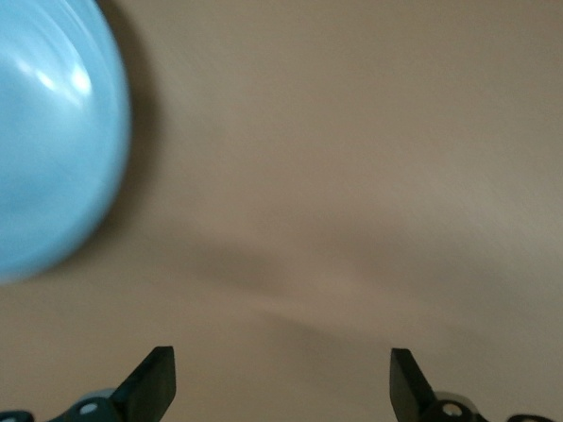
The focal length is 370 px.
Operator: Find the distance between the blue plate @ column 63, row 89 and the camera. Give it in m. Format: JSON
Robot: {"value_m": 0.204}
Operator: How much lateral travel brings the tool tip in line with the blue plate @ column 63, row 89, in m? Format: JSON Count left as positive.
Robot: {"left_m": 0.126}
